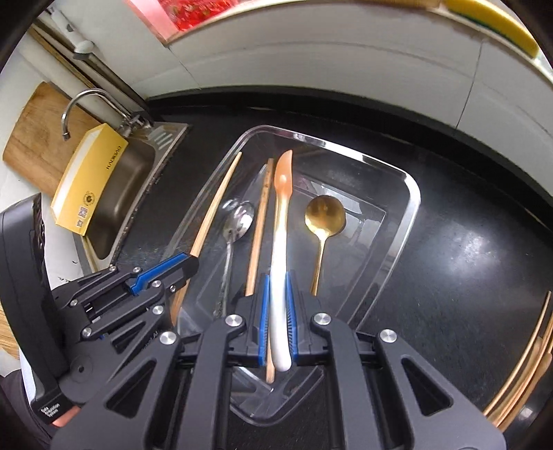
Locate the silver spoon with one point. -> (x=237, y=216)
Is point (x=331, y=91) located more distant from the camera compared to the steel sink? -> no
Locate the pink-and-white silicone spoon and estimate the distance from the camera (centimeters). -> (x=281, y=222), 14.1 cm
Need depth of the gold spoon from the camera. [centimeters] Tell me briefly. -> I'd estimate 20.7 cm.
